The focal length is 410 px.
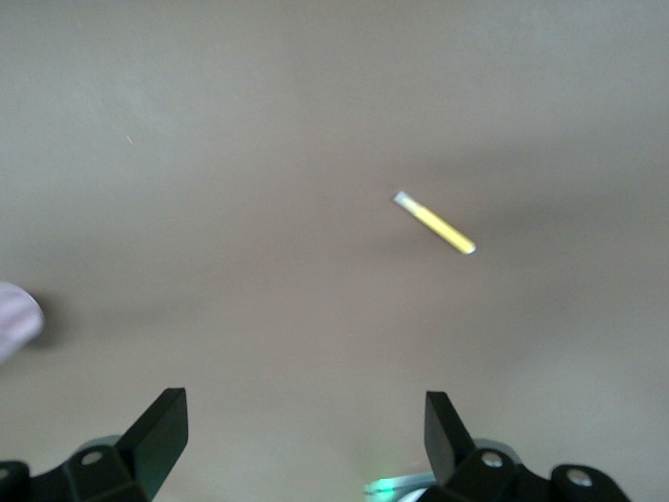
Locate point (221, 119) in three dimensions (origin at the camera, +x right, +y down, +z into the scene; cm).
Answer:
(-14.3, -16.3, 49.6)

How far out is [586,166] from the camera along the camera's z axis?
53.3cm

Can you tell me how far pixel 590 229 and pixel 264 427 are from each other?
57.3 centimetres

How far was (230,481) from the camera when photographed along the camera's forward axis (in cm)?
68.6

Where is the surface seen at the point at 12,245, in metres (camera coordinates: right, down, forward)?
(-0.434, -0.010, 0.535)

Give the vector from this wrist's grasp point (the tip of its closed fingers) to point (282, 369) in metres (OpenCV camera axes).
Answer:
(-0.072, 0.119, 0.453)

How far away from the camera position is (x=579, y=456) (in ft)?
2.297

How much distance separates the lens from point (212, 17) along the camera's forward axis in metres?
0.459

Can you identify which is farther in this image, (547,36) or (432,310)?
(432,310)

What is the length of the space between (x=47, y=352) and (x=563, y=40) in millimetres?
815

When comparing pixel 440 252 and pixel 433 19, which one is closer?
pixel 433 19

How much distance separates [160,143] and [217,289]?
206 millimetres

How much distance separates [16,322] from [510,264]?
0.676 m

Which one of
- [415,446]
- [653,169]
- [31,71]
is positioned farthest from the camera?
[415,446]

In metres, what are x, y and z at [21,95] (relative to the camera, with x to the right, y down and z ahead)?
(-0.375, -0.187, 0.477)

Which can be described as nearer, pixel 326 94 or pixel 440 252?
pixel 326 94

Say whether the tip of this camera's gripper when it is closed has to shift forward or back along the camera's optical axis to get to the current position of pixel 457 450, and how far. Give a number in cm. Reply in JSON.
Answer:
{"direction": "back", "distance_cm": 5.0}

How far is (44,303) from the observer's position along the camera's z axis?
22.22 inches

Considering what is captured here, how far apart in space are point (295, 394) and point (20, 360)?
0.409 m

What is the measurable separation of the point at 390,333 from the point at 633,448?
0.499 metres

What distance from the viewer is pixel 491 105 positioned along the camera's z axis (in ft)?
1.650

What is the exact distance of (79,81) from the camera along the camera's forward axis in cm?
47.5

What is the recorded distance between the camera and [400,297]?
1.919ft

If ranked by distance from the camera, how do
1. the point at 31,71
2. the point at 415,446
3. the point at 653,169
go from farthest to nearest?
1. the point at 415,446
2. the point at 653,169
3. the point at 31,71

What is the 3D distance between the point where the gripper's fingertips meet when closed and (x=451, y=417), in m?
0.061

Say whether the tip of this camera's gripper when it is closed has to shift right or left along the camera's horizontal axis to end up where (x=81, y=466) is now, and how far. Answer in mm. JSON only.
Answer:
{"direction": "left", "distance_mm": 55}

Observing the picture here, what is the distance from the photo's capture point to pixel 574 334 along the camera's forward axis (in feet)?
2.025
